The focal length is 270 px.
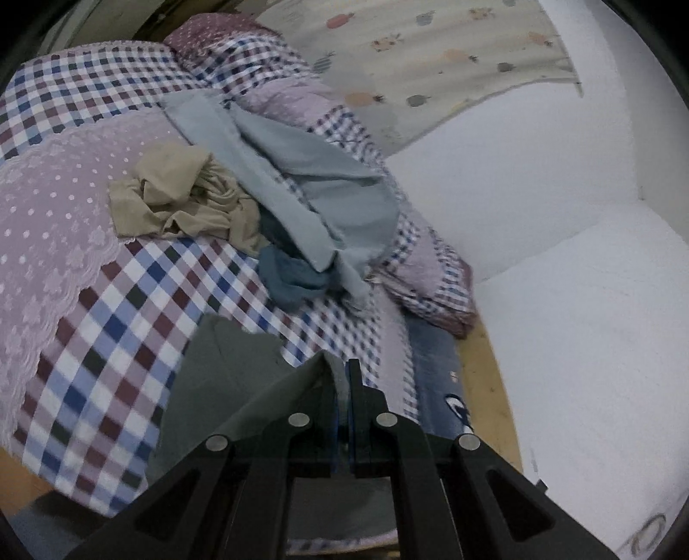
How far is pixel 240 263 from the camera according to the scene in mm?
461

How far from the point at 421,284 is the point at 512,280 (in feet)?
3.01

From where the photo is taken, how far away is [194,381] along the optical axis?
10.55 inches

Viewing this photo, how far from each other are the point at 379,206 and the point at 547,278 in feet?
4.39

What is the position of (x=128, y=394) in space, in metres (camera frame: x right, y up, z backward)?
(-0.224, -0.103, -0.201)

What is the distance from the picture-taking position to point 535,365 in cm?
110.2

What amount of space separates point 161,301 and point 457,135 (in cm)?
143.2

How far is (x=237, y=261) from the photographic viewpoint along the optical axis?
453 millimetres

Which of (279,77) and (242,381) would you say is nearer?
(242,381)

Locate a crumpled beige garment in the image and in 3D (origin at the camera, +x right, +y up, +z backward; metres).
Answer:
(180, 193), at (-0.238, 0.156, -0.322)

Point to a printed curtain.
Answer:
(431,57)

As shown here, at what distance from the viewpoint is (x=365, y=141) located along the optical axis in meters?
0.93

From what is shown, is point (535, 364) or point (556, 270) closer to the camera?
point (535, 364)

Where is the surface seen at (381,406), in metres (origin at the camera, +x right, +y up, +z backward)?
(0.015, -0.038, -0.087)

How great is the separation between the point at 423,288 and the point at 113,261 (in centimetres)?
111.7

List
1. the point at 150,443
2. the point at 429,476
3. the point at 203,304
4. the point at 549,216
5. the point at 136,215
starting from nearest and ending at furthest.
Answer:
the point at 429,476, the point at 150,443, the point at 136,215, the point at 203,304, the point at 549,216

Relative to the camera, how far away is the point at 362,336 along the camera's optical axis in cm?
80.0

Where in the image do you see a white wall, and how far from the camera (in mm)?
[538, 172], 1109 mm

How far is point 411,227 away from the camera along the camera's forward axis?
1067 millimetres

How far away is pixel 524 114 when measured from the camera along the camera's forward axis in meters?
0.91
